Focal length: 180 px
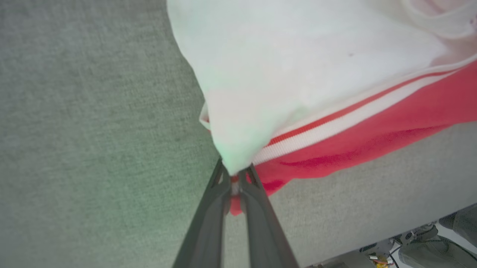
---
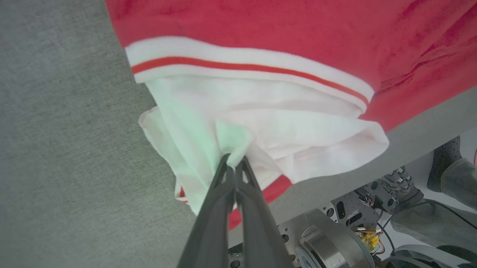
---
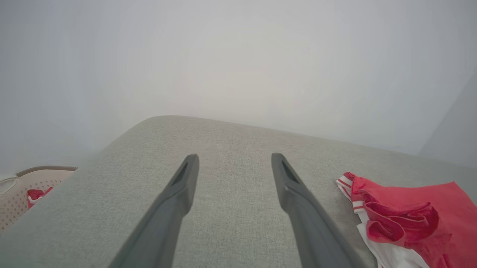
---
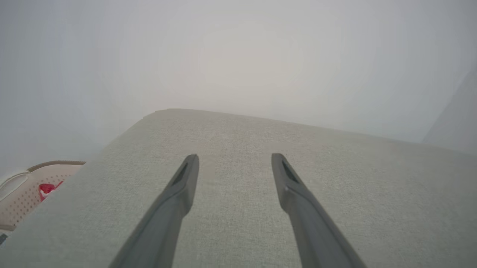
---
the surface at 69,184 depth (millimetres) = 253
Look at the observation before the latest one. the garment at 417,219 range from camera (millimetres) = 191
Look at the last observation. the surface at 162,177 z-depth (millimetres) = 274
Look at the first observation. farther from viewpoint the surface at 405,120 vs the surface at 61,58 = surface at 405,120
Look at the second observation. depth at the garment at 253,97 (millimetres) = 136
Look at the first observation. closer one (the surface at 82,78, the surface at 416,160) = surface at 82,78
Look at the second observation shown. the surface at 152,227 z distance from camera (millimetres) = 162
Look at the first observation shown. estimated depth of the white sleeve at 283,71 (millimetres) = 93
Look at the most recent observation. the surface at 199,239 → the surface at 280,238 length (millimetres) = 95
